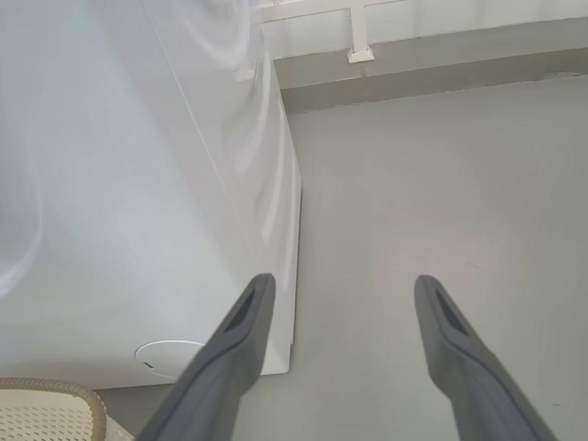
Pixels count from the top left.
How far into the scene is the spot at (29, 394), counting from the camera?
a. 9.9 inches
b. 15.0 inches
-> b
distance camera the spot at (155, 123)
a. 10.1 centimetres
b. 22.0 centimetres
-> b
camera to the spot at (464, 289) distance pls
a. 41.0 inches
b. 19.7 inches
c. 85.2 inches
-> b
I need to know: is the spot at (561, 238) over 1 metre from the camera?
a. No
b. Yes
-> a
